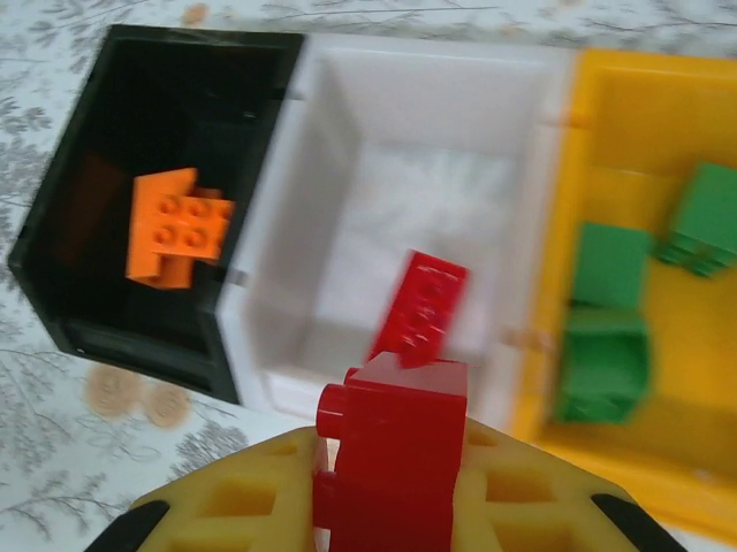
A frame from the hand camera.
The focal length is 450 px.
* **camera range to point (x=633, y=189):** 23.7 centimetres
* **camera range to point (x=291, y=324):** 23.3 centimetres
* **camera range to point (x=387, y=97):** 23.0 centimetres
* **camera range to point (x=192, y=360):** 22.0 centimetres
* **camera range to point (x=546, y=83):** 18.5 centimetres
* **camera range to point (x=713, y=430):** 20.4 centimetres
